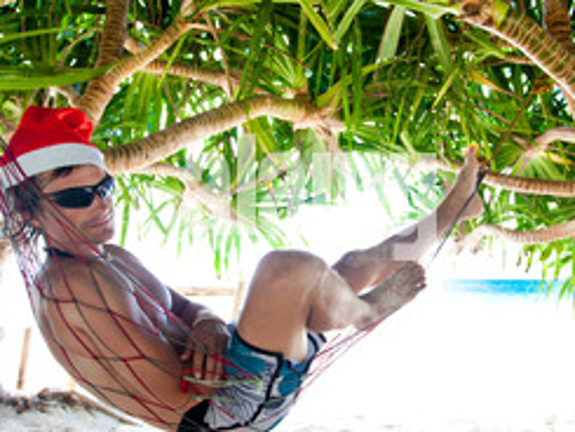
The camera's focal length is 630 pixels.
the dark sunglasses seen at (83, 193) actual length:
0.14 metres
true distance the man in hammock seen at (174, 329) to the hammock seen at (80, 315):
0.25 metres
